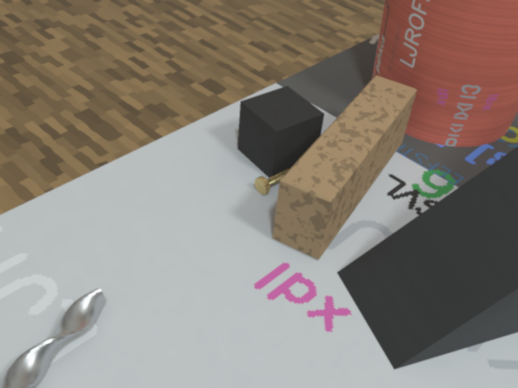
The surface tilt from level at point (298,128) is 89°.
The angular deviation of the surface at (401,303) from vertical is 53°.
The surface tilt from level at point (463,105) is 87°.
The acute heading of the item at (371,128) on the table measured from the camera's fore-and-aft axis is 27°.
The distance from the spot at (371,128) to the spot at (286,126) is 32 mm.
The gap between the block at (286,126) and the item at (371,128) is 7 mm.
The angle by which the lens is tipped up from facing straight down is 49°.
